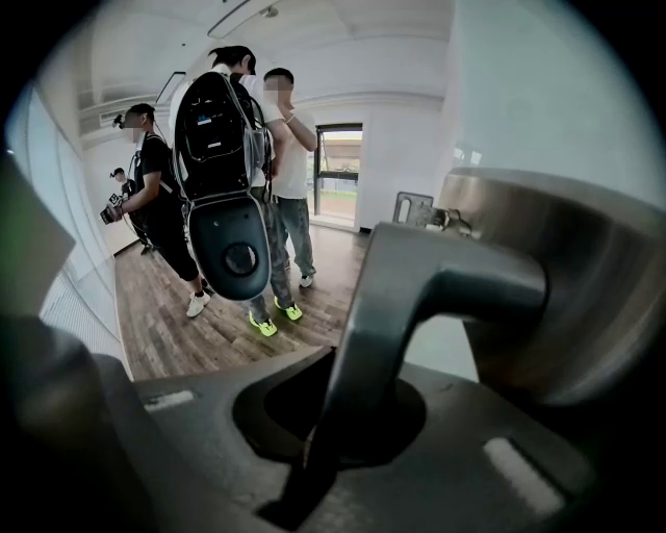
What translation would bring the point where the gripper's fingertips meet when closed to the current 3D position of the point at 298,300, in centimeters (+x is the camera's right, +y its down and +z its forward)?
(-30.5, 24.5, 126.1)

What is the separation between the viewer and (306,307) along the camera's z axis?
1.310 metres

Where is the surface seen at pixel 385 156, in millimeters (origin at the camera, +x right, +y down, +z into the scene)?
(745, -1571, 1924)

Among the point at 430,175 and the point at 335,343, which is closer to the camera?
the point at 335,343

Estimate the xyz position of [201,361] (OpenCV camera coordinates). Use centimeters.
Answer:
(-91.0, 65.6, 80.1)

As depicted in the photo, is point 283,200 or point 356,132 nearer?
point 283,200

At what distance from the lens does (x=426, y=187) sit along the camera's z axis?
1.883 meters

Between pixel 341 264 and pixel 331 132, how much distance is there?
234.8 centimetres

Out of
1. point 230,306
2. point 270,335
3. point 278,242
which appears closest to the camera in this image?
point 278,242

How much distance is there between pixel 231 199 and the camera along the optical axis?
0.496m

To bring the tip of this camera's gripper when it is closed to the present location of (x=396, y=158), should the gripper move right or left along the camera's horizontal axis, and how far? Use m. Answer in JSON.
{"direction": "right", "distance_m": 0.896}

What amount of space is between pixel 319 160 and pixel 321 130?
1.783ft

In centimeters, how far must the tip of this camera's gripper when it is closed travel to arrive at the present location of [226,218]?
62.7

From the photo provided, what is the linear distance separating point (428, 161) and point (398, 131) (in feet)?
1.896

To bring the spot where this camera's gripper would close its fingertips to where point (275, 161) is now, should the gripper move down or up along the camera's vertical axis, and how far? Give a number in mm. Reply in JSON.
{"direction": "up", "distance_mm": 534}

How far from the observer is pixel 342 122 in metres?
1.962

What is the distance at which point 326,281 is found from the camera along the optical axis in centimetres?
160.7

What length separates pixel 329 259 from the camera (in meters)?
1.954

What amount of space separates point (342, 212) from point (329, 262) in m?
1.516

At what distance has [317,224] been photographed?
2938 mm

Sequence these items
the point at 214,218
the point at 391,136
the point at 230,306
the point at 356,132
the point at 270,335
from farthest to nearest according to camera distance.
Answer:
the point at 356,132, the point at 391,136, the point at 230,306, the point at 270,335, the point at 214,218

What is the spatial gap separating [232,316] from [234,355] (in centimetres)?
34.8

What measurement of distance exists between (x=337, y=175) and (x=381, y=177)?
0.890 m

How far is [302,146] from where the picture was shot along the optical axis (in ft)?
2.628

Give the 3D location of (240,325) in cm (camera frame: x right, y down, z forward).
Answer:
(-71.7, 45.5, 108.5)

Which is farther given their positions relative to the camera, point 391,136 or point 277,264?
point 391,136

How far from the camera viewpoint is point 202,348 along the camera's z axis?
88.1 cm
